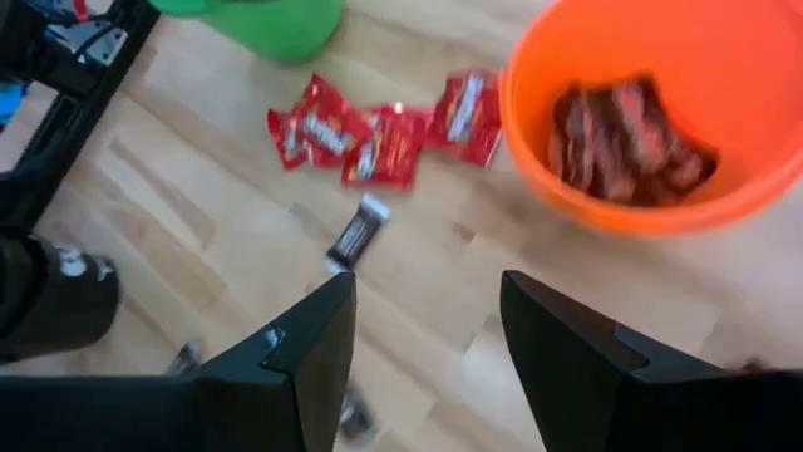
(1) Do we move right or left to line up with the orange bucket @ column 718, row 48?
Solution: I'm going with right.
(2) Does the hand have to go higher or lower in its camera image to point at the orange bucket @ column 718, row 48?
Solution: Camera frame says up.
